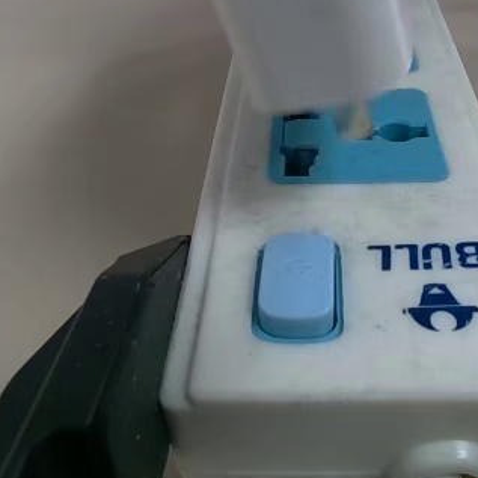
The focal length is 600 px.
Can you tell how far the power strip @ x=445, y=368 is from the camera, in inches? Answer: 3.1 in or so.
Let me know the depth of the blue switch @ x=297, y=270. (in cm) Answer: I'd say 8.8 cm.
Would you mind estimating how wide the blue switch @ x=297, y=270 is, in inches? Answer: Something like 0.5 in.
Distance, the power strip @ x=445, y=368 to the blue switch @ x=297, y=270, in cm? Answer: It comes to 2.5 cm.
